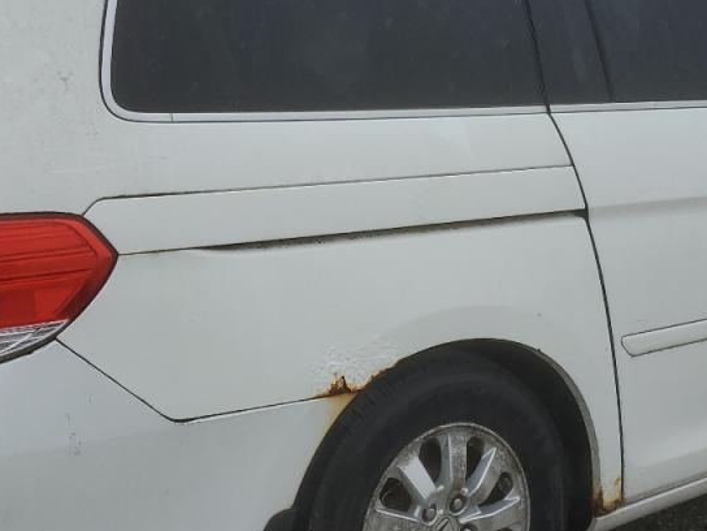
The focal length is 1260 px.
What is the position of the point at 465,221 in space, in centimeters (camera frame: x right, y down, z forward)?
(23, -9, 254)

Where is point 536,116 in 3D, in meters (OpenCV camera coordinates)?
(0.40, -0.32, 2.72)

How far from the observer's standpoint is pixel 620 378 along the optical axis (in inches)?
110

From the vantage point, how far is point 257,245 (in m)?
2.27

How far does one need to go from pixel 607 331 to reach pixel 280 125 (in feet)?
2.95

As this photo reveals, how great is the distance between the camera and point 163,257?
7.14 feet

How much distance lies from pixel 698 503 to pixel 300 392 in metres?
1.97

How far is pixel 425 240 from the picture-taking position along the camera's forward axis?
248 centimetres

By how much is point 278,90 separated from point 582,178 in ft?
2.39

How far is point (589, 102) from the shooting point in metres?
2.82

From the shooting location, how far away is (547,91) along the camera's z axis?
2766mm

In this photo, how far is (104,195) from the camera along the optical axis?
2146 millimetres

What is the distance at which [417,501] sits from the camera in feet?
8.33

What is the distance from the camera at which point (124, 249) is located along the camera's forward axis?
2147mm

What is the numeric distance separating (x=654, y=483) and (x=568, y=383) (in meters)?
0.41

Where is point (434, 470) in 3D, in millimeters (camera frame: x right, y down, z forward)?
(168, 423, 2584)
